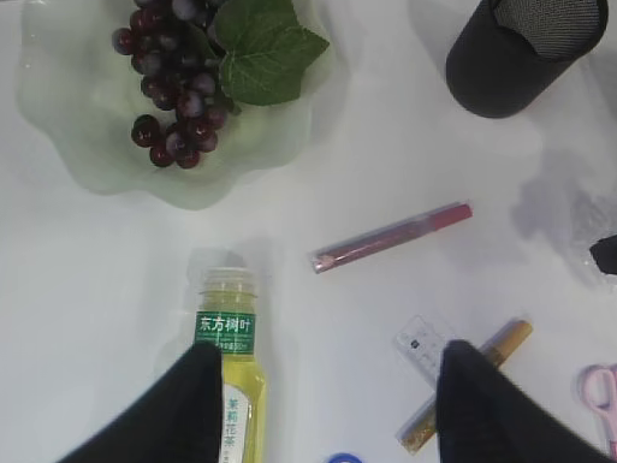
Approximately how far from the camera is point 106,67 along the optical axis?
46.7cm

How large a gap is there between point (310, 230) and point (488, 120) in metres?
0.175

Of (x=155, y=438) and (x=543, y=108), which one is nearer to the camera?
(x=155, y=438)

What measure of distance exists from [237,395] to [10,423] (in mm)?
171

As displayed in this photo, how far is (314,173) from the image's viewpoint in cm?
46.8

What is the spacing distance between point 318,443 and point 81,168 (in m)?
0.256

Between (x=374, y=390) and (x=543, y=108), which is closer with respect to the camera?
(x=374, y=390)

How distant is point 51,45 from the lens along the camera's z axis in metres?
0.430

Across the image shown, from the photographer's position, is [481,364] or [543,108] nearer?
[481,364]

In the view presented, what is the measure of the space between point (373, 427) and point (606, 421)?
0.584ft

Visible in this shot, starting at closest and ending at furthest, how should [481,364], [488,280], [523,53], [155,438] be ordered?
1. [155,438]
2. [481,364]
3. [523,53]
4. [488,280]

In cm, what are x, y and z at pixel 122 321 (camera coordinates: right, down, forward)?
(-13.6, 6.6, 43.7)

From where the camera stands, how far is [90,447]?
0.266ft

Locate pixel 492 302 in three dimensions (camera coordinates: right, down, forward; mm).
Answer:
(143, 55, 459)

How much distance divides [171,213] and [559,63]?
0.295m

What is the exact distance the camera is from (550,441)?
0.081m

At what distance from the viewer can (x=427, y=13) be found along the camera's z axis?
1.644ft

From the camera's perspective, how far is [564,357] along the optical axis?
1.493 feet

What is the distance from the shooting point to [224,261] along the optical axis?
1.479ft

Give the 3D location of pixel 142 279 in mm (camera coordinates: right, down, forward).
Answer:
(-123, 36, 444)

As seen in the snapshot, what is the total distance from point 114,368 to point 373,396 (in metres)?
0.189

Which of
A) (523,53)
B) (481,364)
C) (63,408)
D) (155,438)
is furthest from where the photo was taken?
(63,408)

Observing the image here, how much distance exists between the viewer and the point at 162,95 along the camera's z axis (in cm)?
43.4
